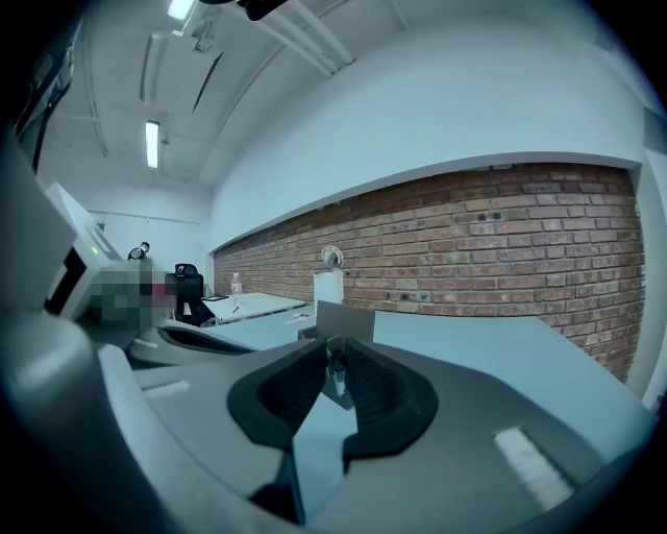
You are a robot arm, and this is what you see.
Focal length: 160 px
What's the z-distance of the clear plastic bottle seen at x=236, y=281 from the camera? Roughly 930mm.
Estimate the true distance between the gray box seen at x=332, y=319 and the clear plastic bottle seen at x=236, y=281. Roughly 890mm.
